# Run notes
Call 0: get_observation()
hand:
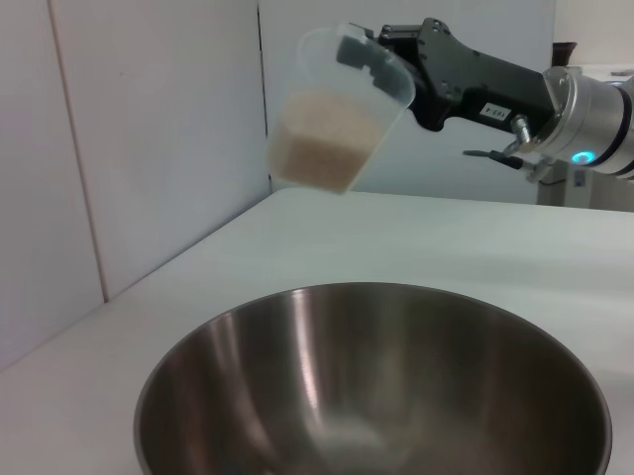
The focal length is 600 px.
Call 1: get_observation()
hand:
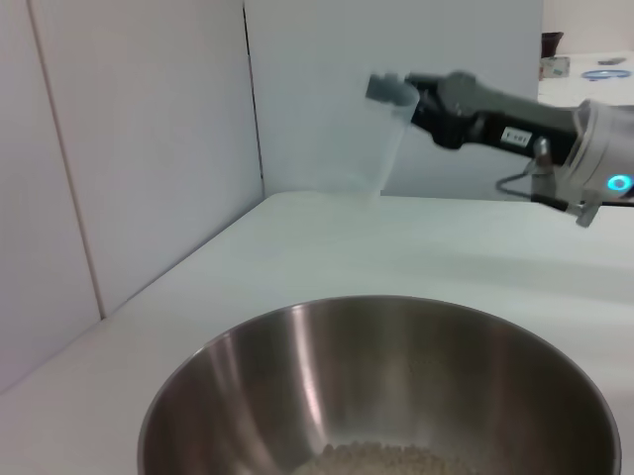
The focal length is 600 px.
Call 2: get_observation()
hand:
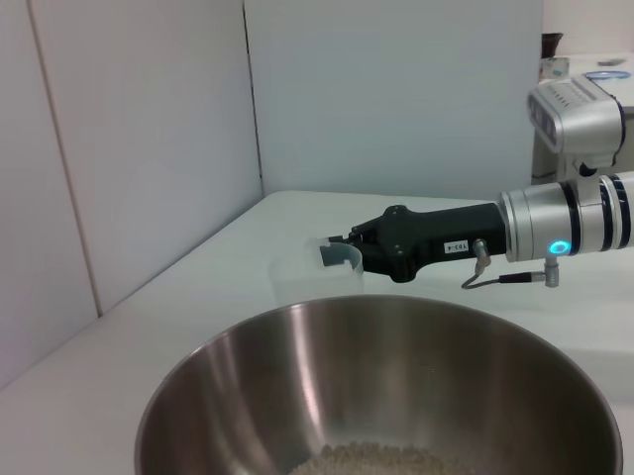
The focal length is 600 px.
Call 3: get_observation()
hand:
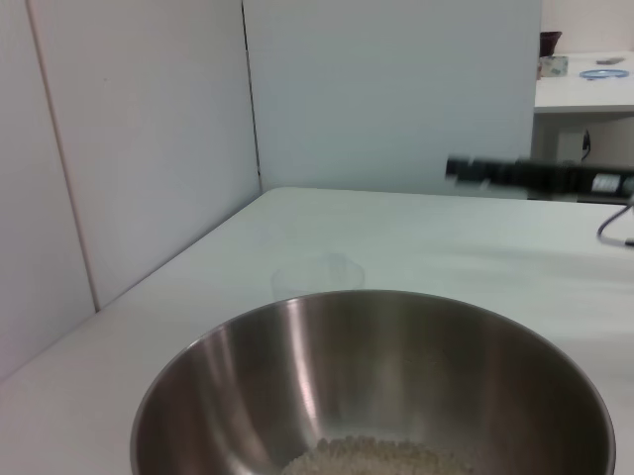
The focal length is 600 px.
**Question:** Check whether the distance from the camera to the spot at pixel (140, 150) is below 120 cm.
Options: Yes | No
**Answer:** Yes

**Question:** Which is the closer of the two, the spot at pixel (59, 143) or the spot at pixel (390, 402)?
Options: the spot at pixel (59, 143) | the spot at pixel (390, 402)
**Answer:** the spot at pixel (390, 402)

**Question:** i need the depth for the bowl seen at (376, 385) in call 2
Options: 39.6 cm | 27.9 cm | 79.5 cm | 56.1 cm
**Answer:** 39.6 cm

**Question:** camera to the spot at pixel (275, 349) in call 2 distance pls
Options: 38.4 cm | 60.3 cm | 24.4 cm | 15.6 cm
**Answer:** 38.4 cm

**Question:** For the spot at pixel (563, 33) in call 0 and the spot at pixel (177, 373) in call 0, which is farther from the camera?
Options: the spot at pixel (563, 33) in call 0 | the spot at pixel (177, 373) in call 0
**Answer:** the spot at pixel (563, 33) in call 0

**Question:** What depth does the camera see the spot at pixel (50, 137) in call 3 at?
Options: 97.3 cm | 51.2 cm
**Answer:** 51.2 cm

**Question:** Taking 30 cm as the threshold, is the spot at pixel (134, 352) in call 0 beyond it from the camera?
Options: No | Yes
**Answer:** Yes

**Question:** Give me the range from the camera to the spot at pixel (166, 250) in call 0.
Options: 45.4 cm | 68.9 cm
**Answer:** 68.9 cm

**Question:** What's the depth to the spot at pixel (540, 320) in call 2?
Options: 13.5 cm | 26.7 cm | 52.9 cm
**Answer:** 52.9 cm

